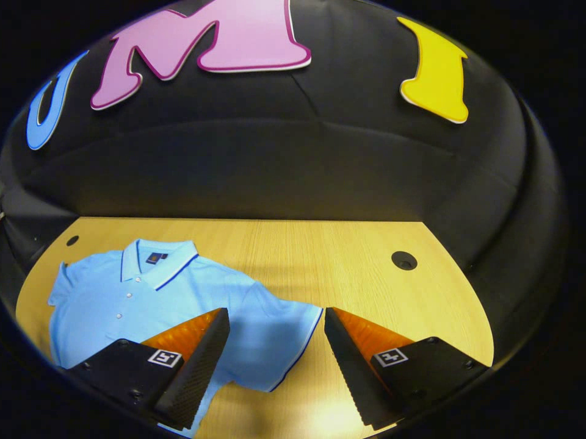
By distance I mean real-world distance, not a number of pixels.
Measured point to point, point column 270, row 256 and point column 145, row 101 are 35.8 centimeters apart.
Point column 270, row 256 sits 31.8 centimeters from the camera.
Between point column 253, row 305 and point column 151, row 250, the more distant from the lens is point column 151, row 250.
